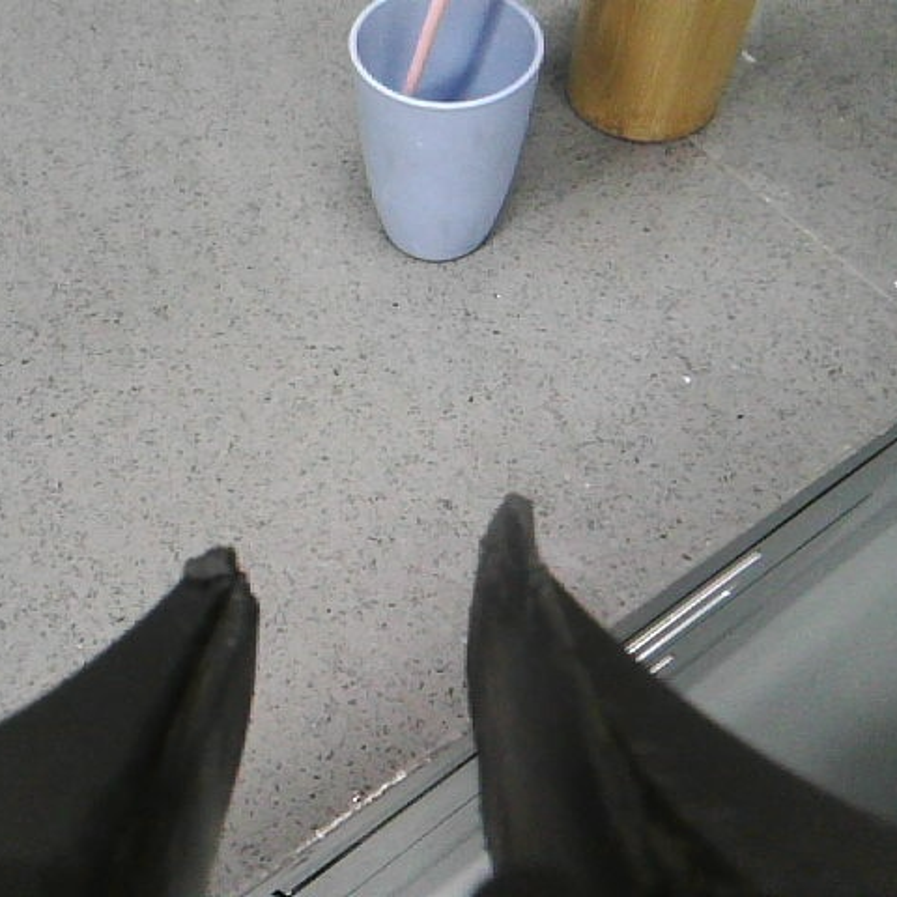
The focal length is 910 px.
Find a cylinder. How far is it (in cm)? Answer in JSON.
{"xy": [653, 60], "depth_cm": 44.5}
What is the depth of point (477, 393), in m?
0.406
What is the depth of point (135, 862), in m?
0.073
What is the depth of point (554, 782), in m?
0.089
